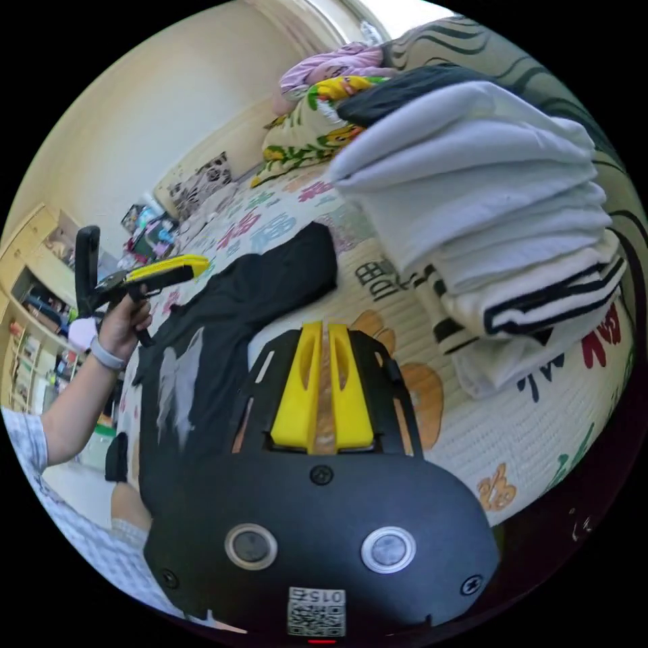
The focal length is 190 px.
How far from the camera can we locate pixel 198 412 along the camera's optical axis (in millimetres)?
290

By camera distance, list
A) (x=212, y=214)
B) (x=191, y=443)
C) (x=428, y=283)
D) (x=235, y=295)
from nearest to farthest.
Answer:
1. (x=428, y=283)
2. (x=191, y=443)
3. (x=235, y=295)
4. (x=212, y=214)

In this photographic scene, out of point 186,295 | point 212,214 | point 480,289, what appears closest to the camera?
point 480,289

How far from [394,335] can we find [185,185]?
2.117 metres

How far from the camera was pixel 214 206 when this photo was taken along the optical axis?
1132 millimetres

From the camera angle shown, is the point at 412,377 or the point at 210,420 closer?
the point at 412,377

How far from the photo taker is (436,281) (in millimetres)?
133

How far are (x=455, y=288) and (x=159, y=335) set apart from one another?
78.4 cm

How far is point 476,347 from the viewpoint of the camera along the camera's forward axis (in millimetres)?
127

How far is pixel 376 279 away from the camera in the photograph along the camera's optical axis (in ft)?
0.878

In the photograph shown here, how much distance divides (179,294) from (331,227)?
25.55 inches

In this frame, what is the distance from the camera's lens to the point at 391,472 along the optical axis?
0.044 metres

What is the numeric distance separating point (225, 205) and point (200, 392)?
1.381 meters

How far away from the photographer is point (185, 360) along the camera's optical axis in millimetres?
384

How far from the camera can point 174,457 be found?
27.3 cm

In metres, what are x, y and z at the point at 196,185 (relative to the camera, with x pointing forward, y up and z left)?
(1.155, 1.283, 1.148)

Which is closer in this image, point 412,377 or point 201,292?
point 412,377

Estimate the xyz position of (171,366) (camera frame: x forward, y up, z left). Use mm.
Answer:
(410, -96, 420)

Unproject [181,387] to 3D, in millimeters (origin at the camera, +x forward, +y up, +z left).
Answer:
(347, -128, 329)

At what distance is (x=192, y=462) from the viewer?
24.7cm

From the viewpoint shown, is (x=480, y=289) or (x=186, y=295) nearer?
(x=480, y=289)

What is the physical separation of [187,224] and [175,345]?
1.412 meters

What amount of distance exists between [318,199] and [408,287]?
409 millimetres
